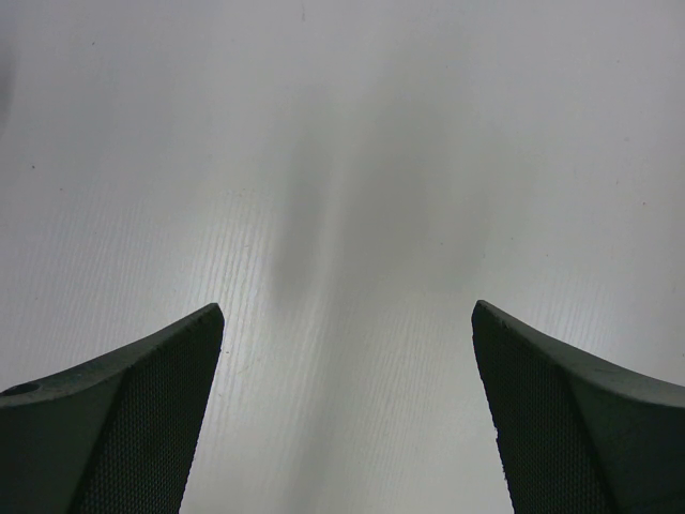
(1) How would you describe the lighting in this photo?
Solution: Soft and dim, with faint shadows
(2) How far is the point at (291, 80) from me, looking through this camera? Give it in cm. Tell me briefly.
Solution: 29.7 cm from the camera.
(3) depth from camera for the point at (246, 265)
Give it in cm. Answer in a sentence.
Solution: It's about 29.9 cm away.
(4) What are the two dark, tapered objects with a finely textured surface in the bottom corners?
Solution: They are the fingers of the robot's gripper.
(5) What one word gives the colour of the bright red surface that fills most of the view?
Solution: White
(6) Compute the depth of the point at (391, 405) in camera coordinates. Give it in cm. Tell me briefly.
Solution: About 31.5 cm from the camera.
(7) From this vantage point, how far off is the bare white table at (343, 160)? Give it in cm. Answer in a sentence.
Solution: The bare white table at (343, 160) sits about 30.3 cm away.
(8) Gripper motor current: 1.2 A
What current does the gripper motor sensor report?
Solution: 1.2 A
